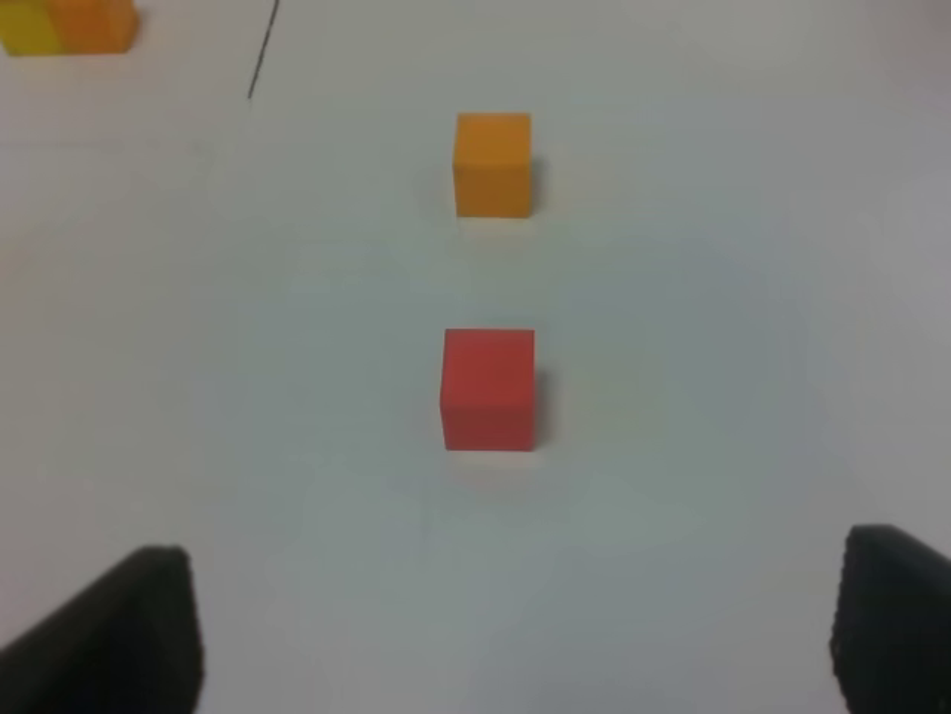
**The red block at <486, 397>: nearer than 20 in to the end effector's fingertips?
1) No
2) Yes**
2

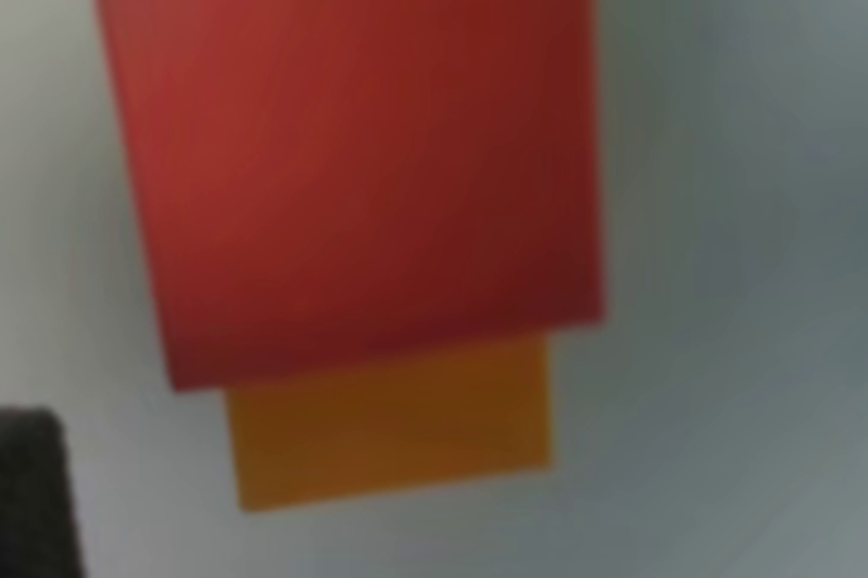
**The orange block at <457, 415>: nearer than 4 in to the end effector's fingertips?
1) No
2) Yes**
2

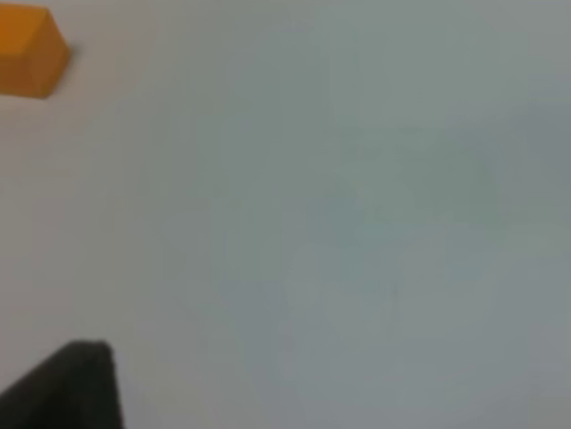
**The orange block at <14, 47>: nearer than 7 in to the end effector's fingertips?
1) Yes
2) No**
2

